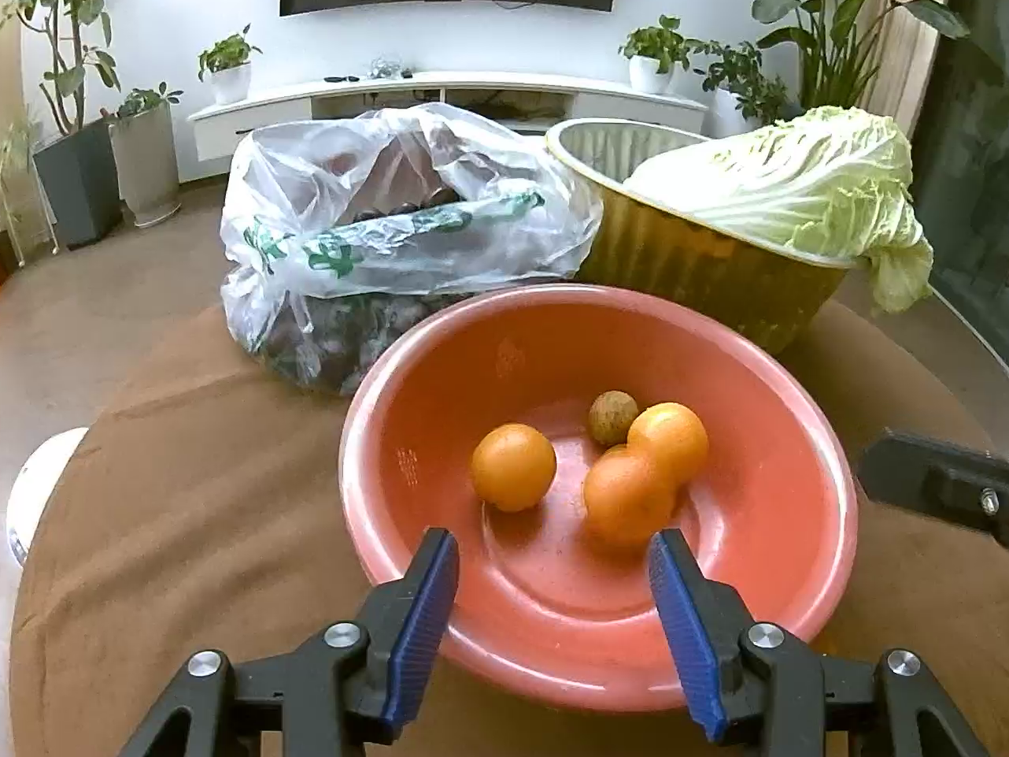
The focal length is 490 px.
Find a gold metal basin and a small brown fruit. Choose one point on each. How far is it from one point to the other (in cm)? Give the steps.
Gold metal basin: pixel (692, 260), depth ≈ 27.8 cm
Small brown fruit: pixel (611, 417), depth ≈ 25.9 cm
Gap in the image plane ≈ 11.1 cm
Depth gap = 27.8 − 25.9 = 1.9 cm
Straight-line distance = √(gap in the image plane² + depth gap²) = √(11.1² + 1.9²) = 11.3 cm
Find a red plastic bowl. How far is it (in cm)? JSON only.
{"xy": [789, 511], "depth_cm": 20.2}
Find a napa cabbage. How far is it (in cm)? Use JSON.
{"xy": [803, 180], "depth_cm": 25.9}
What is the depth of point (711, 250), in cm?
26.8
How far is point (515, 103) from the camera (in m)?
1.73
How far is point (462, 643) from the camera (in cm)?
12.8
